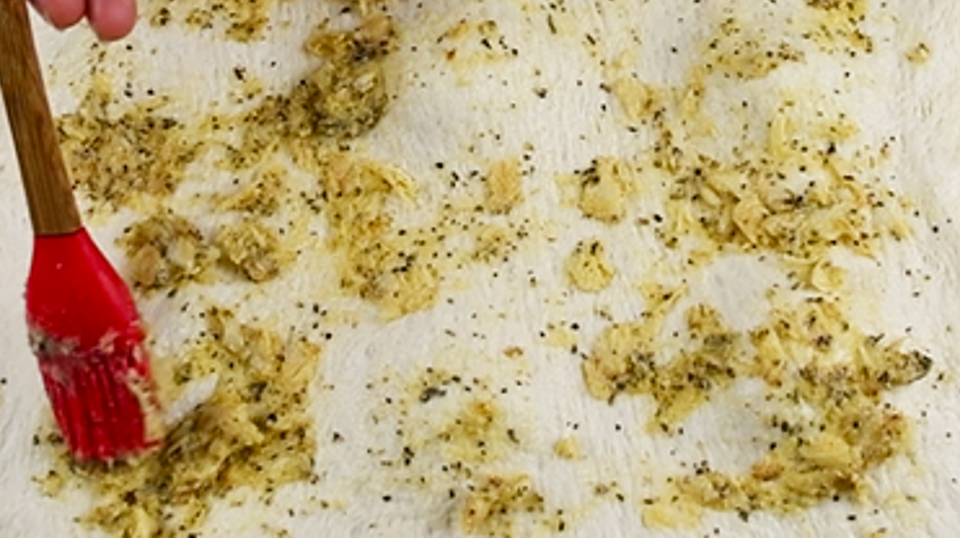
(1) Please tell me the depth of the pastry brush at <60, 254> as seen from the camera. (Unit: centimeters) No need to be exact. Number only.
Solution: 62
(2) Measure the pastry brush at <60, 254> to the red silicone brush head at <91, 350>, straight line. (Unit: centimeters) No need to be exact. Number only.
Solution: 3
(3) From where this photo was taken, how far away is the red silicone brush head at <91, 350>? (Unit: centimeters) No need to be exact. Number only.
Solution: 63
